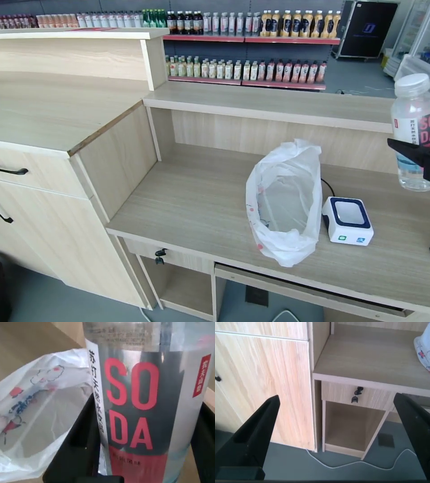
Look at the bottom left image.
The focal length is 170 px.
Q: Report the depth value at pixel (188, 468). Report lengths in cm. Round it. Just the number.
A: 51
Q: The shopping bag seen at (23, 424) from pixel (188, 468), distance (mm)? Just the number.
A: 486
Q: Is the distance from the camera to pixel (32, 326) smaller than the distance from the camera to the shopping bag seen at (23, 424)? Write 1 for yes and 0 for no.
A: 0
